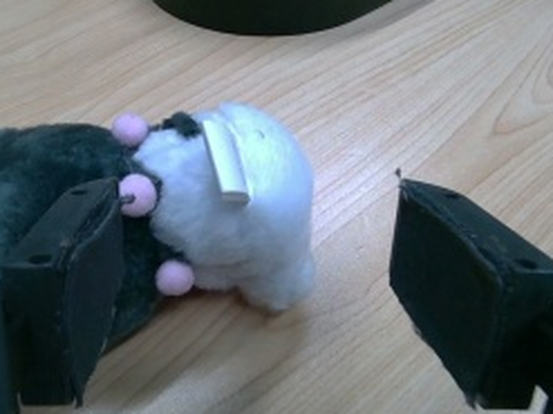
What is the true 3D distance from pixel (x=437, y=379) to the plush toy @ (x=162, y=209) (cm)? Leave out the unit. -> 9.1
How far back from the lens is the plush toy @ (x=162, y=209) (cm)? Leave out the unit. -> 12.1
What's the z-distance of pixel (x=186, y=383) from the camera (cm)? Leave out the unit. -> 13.8
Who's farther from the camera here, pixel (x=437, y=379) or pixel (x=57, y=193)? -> pixel (x=437, y=379)
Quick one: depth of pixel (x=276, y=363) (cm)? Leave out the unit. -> 14.4
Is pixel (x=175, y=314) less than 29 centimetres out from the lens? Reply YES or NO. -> YES.
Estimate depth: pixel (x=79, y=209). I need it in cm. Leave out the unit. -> 8.3
